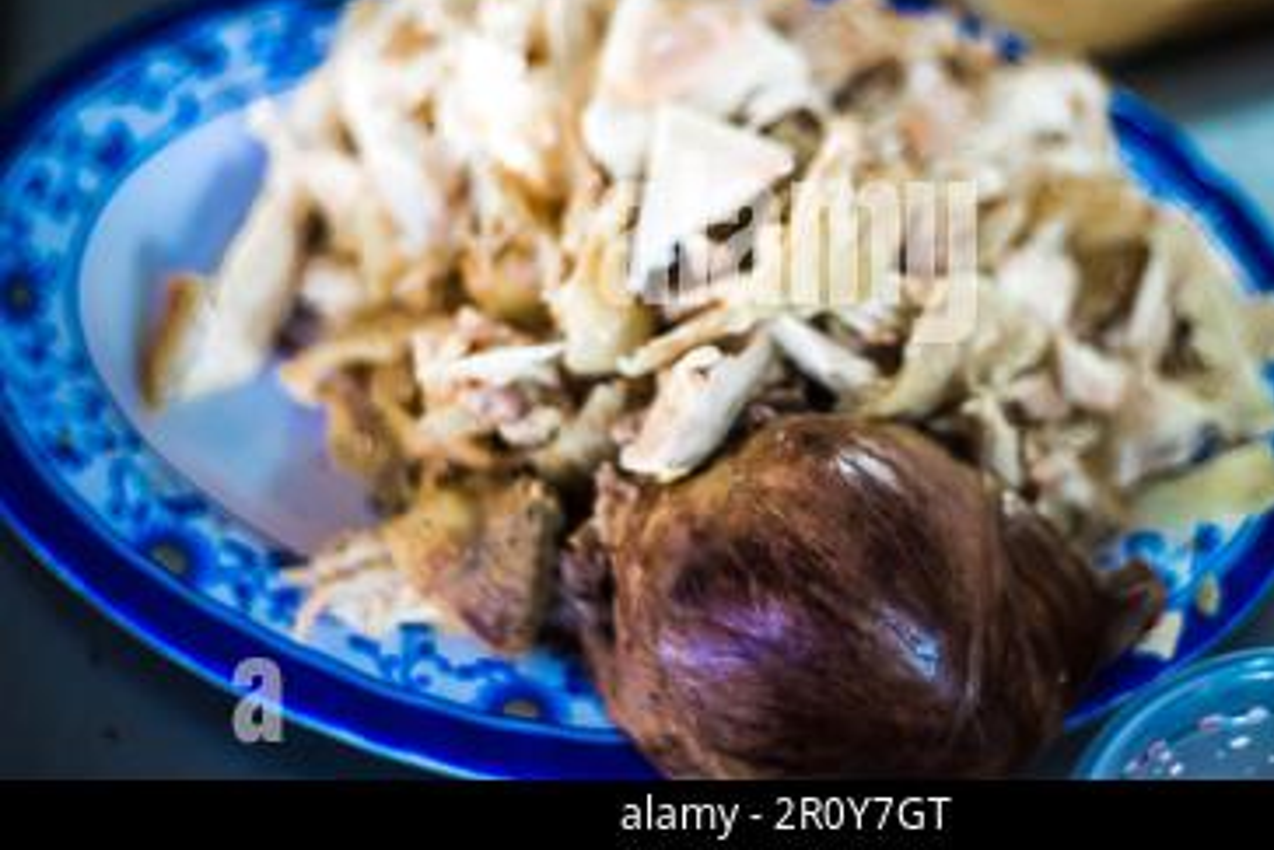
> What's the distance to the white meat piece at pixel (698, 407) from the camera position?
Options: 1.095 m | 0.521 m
0.521 m
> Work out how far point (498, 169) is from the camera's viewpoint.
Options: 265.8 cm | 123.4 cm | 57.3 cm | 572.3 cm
57.3 cm
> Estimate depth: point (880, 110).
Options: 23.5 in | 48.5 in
23.5 in
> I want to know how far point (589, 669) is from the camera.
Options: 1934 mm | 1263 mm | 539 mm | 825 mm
539 mm
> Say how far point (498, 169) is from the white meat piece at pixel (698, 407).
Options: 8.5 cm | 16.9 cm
8.5 cm
